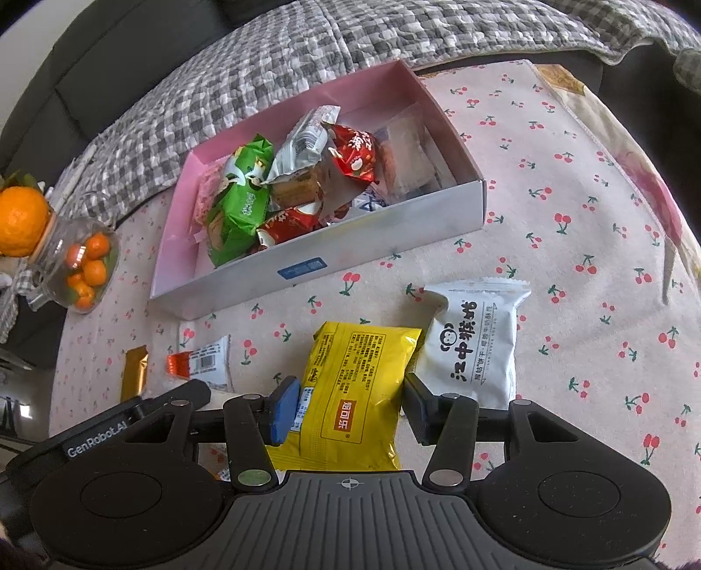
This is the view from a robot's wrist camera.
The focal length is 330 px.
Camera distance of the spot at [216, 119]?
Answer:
31.9cm.
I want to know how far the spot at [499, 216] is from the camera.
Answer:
20.0cm.
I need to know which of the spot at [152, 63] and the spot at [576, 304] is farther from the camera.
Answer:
The spot at [152, 63].
